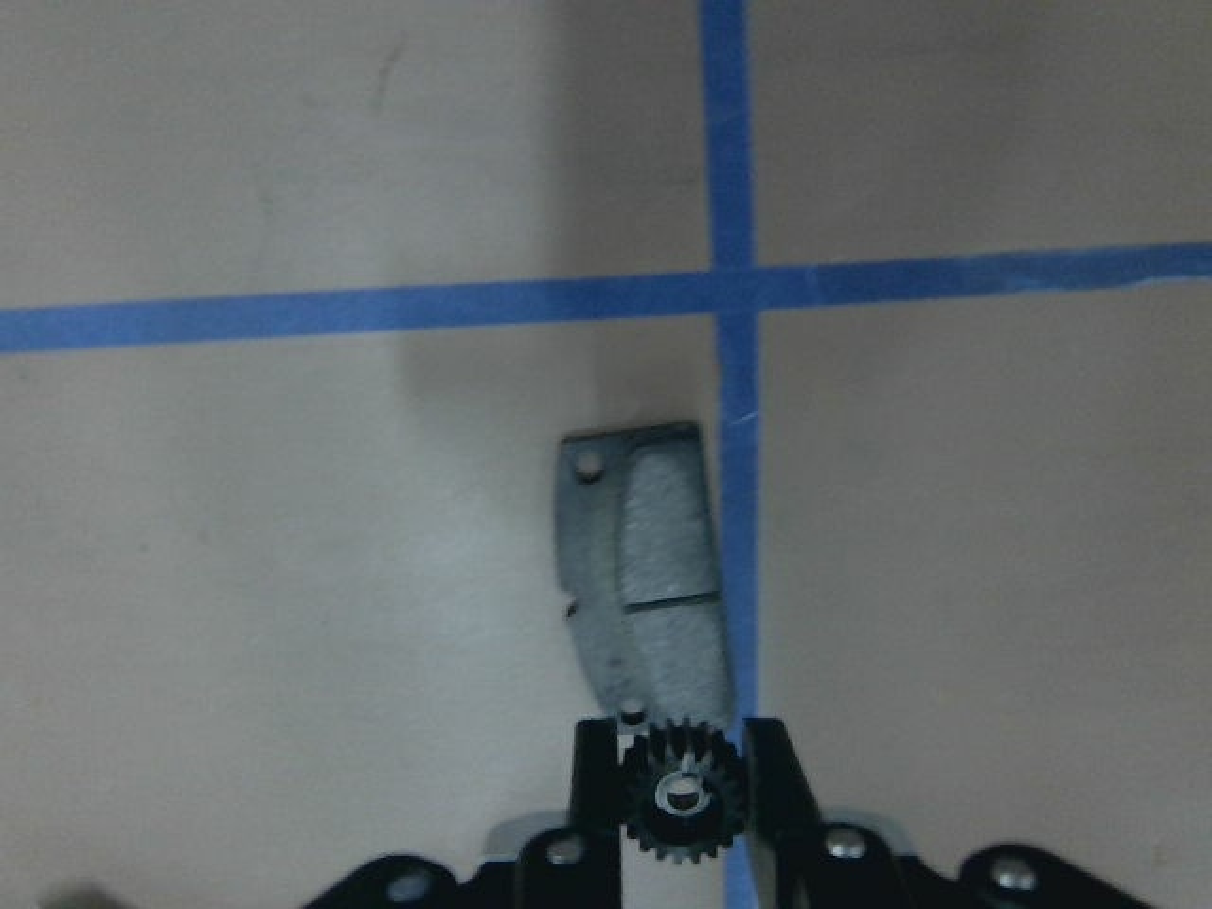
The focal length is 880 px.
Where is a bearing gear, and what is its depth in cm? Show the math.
Pixel: (684, 775)
Opposite edges: (625, 791), (743, 791)
Size in pixels = 743 - 625 = 118 px
Physical size ~ 1.8 cm
Depth = focal length * physical size / size in pixels = 880 * 1.8 / 118 = 13.4 cm
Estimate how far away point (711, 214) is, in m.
0.20
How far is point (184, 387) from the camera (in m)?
0.20
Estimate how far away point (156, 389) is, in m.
0.20
